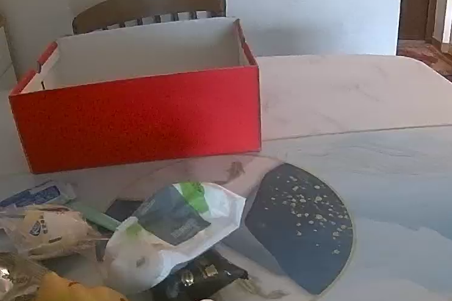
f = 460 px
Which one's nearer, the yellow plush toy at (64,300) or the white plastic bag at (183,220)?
The yellow plush toy
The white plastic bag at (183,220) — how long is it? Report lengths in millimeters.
122 mm
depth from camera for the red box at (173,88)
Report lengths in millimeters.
464 mm
